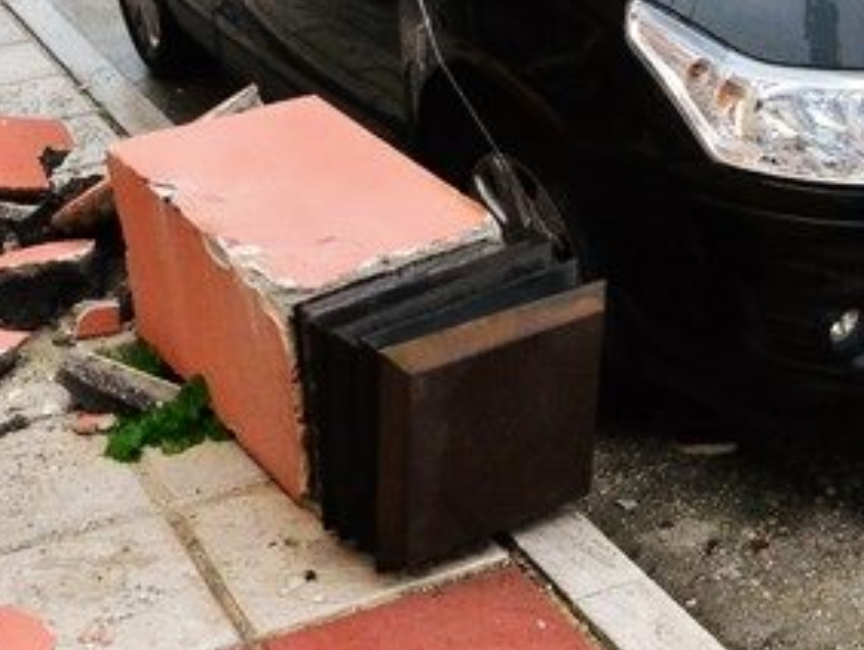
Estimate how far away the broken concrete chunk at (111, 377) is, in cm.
410.9
